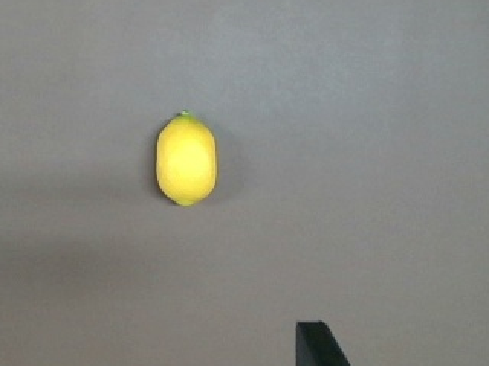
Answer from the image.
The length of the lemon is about nine centimetres.
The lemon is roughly six centimetres across.
